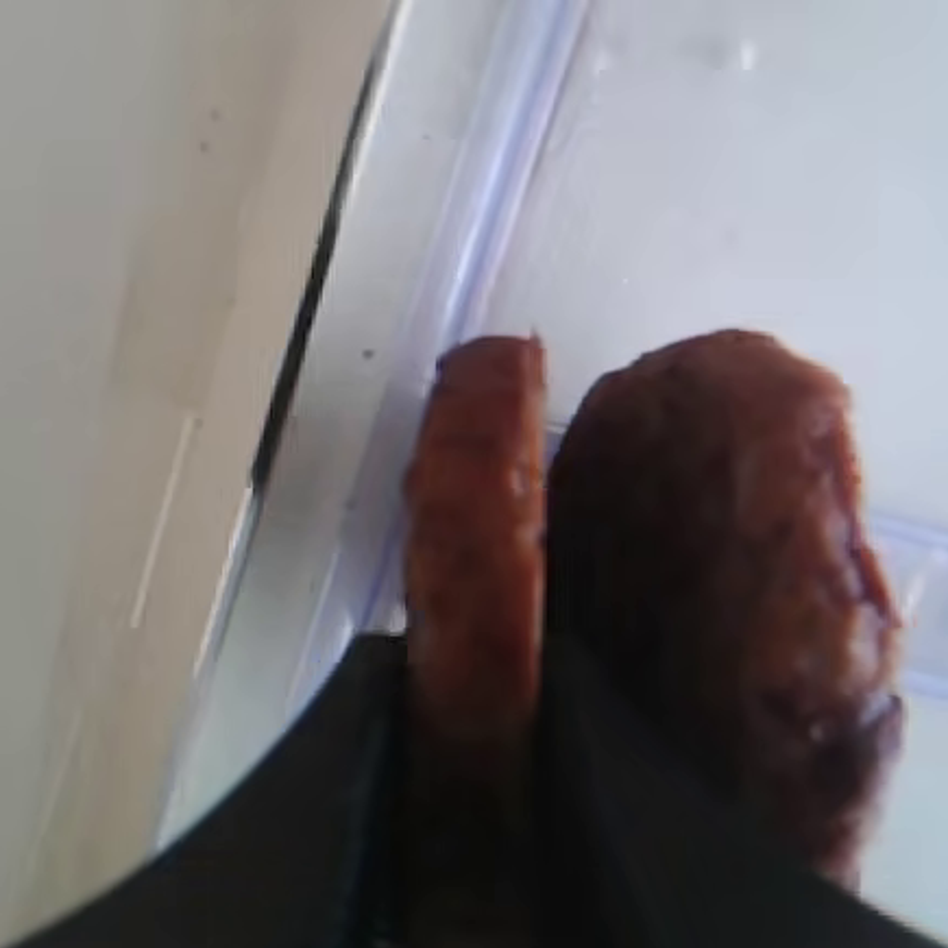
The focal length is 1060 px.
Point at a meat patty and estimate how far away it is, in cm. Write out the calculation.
Location: (476, 463)
Endpoints: (411, 690), (537, 693)
Size in the image = √((537 − 411)² + (693 − 690)²) = 126 px
True size ≈ 1.2 cm
Depth = focal length × true size / size in the image = 1060 × 1.2 / 126 = 10.1 cm
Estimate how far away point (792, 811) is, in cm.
9.8
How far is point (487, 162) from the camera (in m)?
0.167
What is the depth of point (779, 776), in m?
0.098
